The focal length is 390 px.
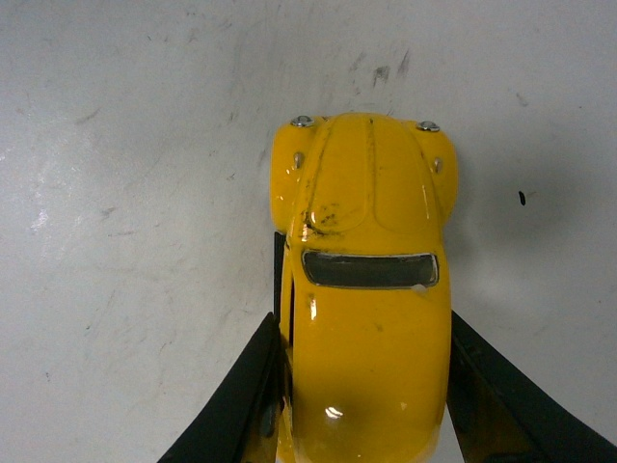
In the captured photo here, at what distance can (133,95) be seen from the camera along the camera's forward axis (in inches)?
4.15

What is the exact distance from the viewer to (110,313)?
0.374ft

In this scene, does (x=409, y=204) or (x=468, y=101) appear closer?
(x=409, y=204)

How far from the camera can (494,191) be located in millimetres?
118

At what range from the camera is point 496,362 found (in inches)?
2.98

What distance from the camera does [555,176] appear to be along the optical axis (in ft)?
0.39

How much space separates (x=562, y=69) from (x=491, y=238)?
5.6 cm

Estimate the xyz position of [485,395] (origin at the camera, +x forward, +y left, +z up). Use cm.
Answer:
(7.1, -3.3, -3.0)

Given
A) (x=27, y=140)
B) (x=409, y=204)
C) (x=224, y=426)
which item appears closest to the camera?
(x=224, y=426)

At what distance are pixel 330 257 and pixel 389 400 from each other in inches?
1.23

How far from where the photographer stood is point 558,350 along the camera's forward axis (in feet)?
0.42

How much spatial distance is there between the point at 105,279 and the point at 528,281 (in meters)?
0.13

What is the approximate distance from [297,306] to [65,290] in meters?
0.08

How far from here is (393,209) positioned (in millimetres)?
84

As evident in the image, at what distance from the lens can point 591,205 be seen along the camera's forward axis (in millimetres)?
122

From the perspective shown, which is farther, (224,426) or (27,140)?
(27,140)

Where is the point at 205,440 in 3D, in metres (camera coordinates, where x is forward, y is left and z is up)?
(0.061, 0.017, -0.033)

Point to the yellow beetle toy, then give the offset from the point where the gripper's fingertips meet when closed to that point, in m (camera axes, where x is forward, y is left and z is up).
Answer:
(366, 288), offset (-0.021, -0.004, 0.012)
